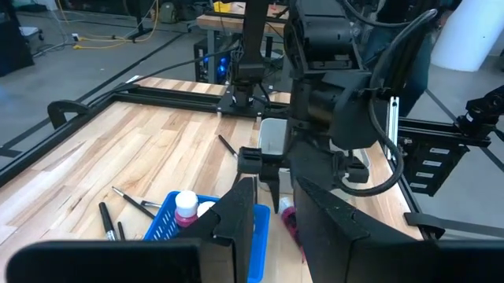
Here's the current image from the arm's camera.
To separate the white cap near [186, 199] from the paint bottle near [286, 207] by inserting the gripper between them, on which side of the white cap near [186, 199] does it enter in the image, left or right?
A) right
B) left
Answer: A
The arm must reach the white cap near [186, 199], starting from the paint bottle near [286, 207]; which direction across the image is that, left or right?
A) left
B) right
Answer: A
